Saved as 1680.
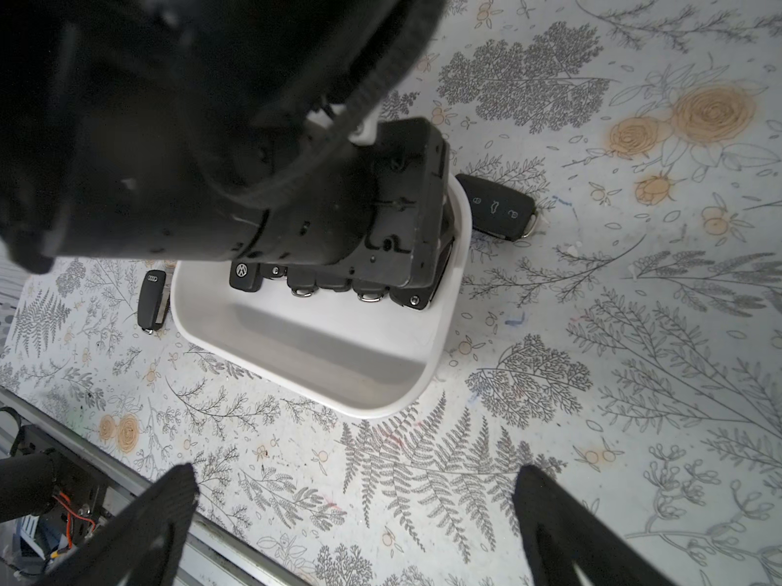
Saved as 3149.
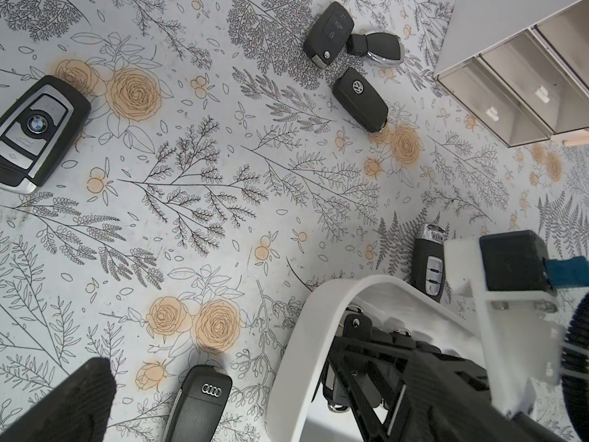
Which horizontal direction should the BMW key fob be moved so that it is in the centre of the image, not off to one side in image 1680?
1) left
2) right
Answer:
2)
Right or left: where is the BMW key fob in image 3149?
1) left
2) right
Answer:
1)
